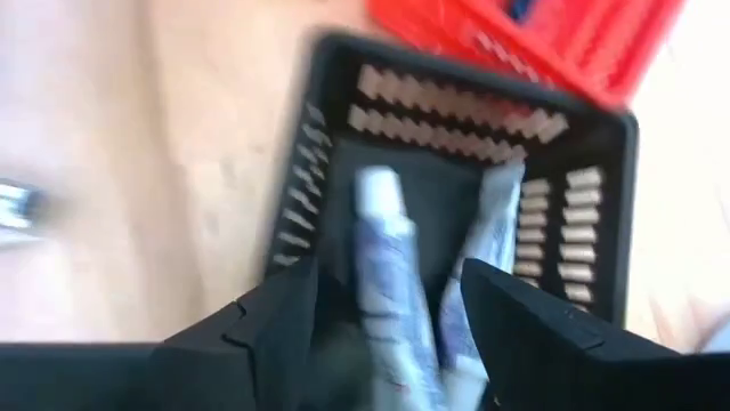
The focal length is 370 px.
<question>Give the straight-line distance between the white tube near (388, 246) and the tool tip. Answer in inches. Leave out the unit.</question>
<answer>1.1</answer>
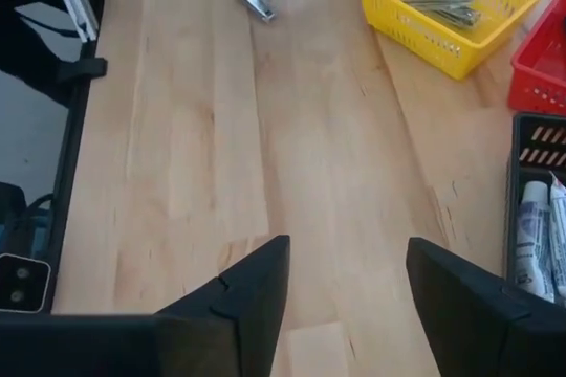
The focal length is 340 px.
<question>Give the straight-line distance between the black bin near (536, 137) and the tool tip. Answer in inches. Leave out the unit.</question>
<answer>8.3</answer>
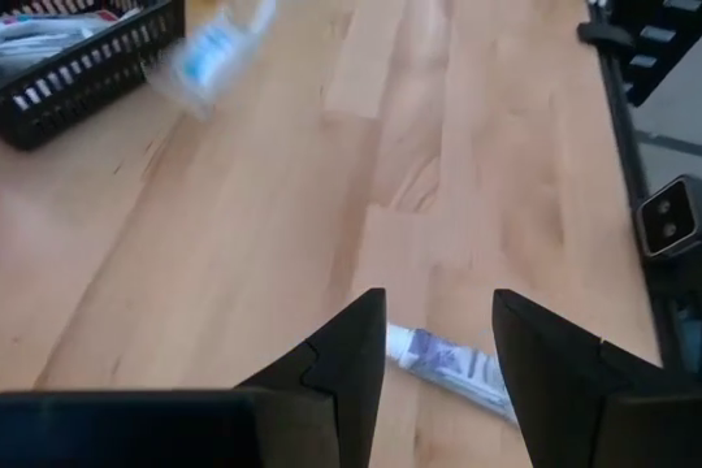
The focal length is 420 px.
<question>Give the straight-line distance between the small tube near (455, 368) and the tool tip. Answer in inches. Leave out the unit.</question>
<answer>4.6</answer>
